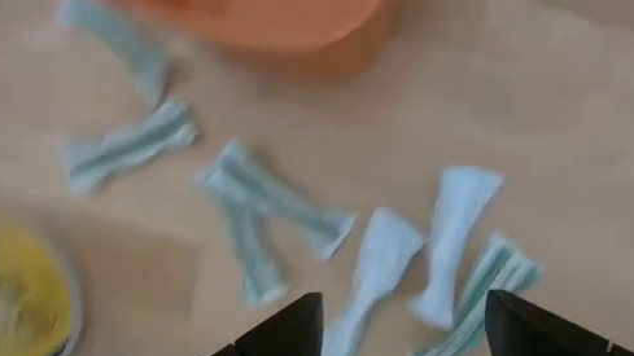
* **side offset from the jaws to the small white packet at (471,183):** 0.049 m right
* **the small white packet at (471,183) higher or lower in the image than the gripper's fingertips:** higher
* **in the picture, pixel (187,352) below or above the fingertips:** below
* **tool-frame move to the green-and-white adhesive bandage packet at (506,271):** 0.068 m right, then 0.044 m down, then 0.113 m forward
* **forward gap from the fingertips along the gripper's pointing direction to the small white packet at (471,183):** 0.131 m
